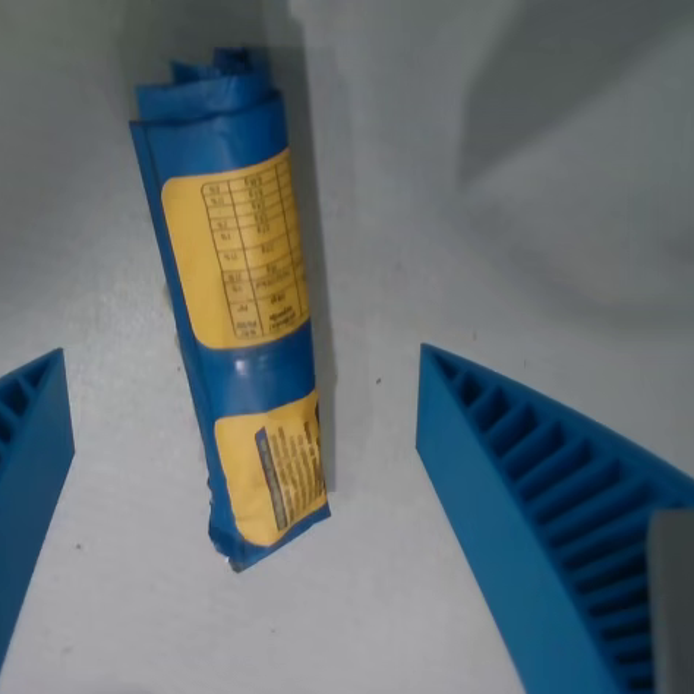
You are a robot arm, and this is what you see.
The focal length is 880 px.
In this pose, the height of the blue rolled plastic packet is 2.9 centimeters.
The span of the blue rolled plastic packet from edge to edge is 3.7 centimeters.
